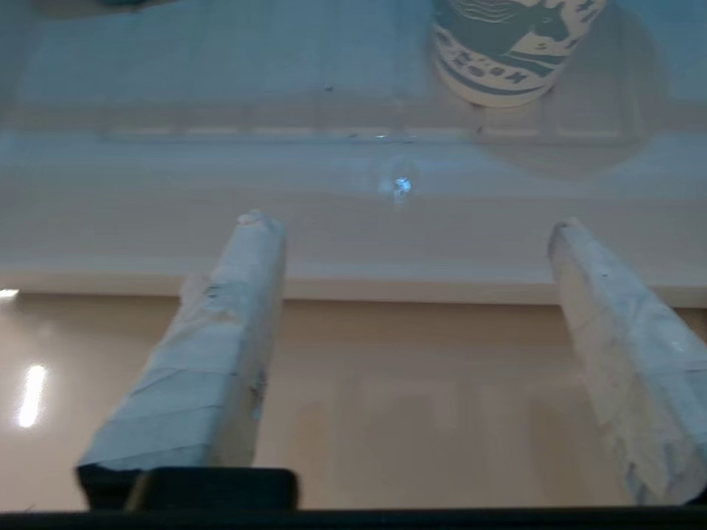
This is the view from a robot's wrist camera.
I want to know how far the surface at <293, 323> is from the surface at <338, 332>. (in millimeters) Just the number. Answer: 21
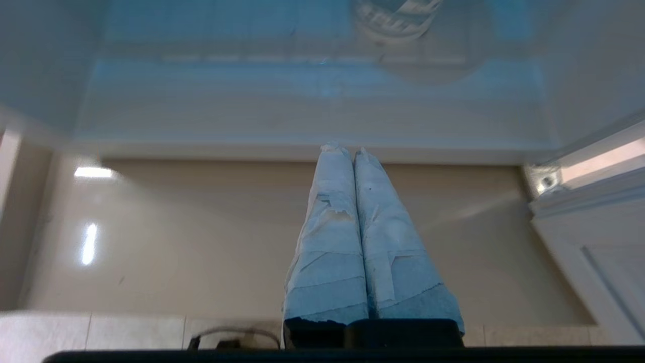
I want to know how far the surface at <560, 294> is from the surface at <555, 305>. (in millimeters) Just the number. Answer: 9
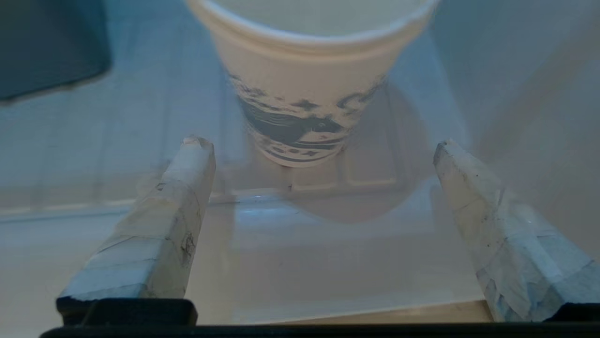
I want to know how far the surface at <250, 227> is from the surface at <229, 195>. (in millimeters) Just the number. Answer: 25
